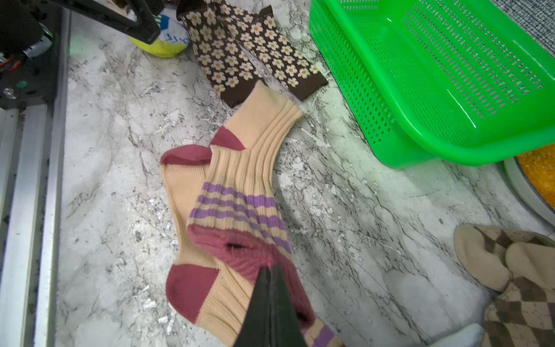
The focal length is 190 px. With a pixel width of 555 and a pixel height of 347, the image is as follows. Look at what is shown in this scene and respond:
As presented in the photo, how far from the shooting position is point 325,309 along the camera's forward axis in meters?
0.200

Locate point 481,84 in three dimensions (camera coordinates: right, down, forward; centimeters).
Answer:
(33.2, -12.2, 30.4)

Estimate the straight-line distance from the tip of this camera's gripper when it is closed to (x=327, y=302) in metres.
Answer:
0.147

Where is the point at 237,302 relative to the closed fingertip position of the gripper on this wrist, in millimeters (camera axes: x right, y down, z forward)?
(-30, 62, 80)

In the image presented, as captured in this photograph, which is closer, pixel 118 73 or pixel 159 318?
pixel 159 318

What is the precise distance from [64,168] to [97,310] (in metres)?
0.153

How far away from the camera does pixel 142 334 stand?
174 mm

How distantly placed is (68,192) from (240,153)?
0.192 meters

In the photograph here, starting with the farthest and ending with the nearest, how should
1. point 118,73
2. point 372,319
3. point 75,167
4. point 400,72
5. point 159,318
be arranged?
point 400,72
point 118,73
point 75,167
point 372,319
point 159,318

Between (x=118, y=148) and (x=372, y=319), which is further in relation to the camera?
(x=118, y=148)

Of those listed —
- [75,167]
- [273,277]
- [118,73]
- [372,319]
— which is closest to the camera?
[273,277]

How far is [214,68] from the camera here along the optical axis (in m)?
0.309

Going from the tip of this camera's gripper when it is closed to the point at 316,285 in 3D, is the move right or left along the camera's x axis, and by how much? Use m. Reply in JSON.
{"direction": "right", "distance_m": 0.049}

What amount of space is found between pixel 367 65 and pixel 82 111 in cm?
36.0

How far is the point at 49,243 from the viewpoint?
0.632 ft

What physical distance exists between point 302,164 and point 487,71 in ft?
1.045

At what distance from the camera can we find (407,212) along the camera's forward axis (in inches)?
10.04

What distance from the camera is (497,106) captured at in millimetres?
291

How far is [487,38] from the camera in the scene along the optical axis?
0.947ft

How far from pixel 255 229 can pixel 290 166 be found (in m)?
0.103

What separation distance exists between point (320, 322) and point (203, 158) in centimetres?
19.6

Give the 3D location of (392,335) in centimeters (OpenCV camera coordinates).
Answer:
(12.6, 16.0, 19.9)

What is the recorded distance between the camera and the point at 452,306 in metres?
0.218

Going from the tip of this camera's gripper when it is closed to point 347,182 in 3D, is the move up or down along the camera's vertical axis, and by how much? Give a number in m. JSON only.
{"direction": "up", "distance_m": 0.033}

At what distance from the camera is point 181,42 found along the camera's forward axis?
31.1 centimetres

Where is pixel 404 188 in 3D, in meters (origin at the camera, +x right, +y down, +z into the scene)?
(0.187, 0.026, 0.269)
